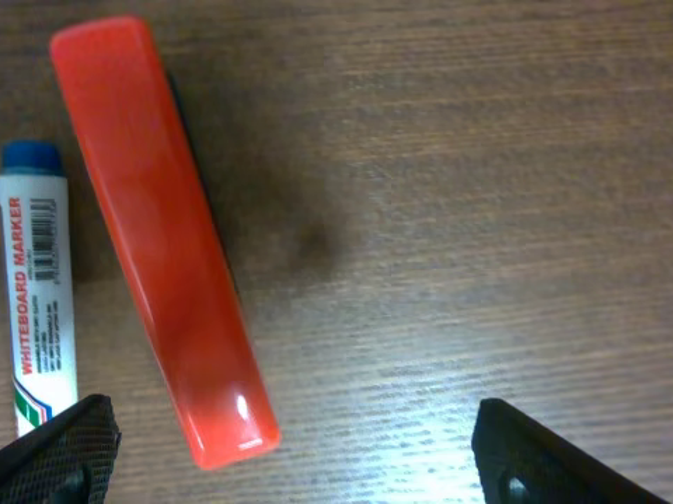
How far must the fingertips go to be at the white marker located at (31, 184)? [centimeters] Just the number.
8.5
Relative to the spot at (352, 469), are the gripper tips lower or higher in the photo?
higher
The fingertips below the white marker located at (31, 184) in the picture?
yes
